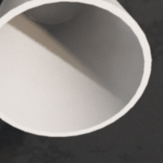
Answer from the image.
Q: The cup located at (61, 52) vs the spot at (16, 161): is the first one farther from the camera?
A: No.
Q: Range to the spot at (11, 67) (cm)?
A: Along the camera's viewing axis, the spot at (11, 67) is 19.2 cm out.
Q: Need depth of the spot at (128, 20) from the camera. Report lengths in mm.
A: The spot at (128, 20) is at a depth of 140 mm.
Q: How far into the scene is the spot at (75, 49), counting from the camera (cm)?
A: The spot at (75, 49) appears at a camera distance of 22.5 cm.
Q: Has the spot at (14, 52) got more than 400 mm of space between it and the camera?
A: No.
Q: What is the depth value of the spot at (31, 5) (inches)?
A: The spot at (31, 5) lies at roughly 5.1 in from the camera.
